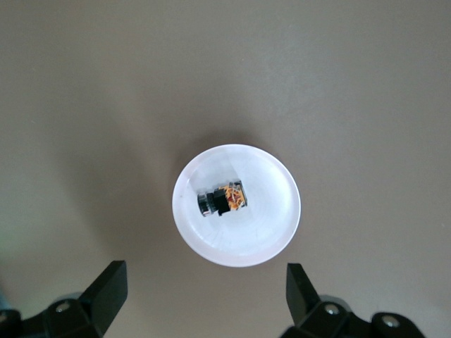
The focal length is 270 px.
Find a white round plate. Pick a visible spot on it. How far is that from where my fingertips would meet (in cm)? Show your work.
Where the fingertips would meet: at (209, 269), depth ≈ 16.4 cm
White round plate: at (243, 237), depth ≈ 41.5 cm
Ahead = object depth - fingertip depth = 41.5 - 16.4 = 25.1 cm
Right of the fingertips ≈ 3.5 cm
Down from the fingertips ≈ 4.3 cm
Distance = sqrt(ahead^2 + right^2 + down^2) = sqrt(25.1^2 + 3.5^2 + 4.3^2) = 25.7 cm
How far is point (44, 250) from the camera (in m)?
0.462
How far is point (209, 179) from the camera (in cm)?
40.5
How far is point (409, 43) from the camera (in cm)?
34.0
